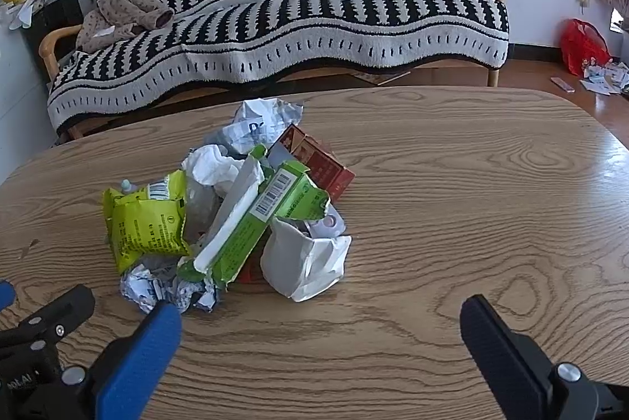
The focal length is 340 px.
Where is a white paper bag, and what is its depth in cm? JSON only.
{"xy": [308, 260], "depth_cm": 22.2}
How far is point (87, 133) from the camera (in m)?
1.040
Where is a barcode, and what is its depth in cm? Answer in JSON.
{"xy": [276, 192], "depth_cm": 24.4}
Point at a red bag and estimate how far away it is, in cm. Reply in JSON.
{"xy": [584, 46], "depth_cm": 141.7}
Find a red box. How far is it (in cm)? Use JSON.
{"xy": [319, 165], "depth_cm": 31.3}
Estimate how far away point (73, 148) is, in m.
0.517
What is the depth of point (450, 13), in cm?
86.0
